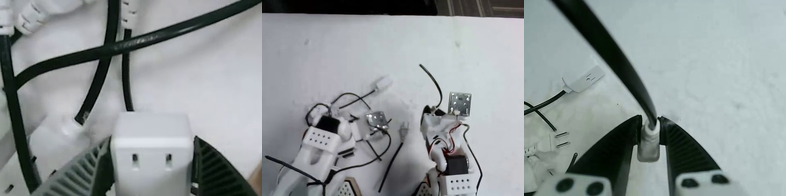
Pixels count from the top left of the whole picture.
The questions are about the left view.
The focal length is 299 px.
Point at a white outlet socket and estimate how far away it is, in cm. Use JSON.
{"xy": [150, 181], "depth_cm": 11.5}
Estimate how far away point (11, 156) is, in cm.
15.8
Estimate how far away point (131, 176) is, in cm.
11.4
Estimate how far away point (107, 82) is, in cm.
14.1
